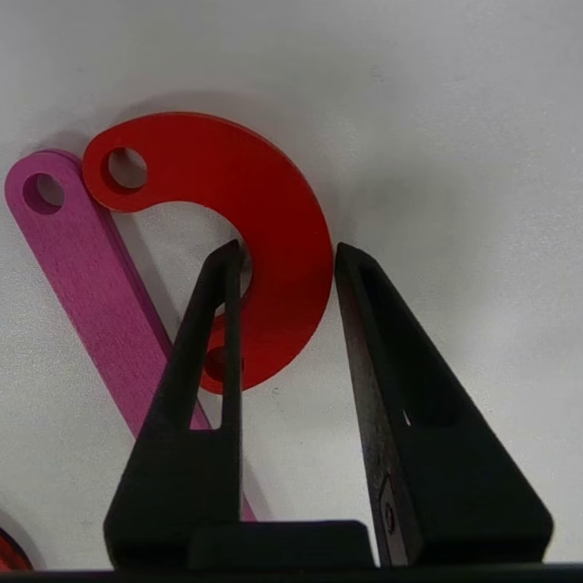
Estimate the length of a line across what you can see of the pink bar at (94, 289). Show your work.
Real size ≈ 1.8 cm
Opposite edges: (62, 307), (135, 267)
Size in the image = √((135 - 62)² + (307 - 267)²) = 83 px
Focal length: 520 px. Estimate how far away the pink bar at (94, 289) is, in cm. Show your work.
Distance = focal length × real size / size in the image = 520 × 1.8 / 83 = 11.3 cm
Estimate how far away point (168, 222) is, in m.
0.107
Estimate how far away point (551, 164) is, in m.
0.099
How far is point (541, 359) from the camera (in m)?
0.117
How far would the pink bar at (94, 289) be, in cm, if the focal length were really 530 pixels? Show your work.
Distance = focal length × real size / size in the image = 530 × 1.8 / 83 = 11.5 cm
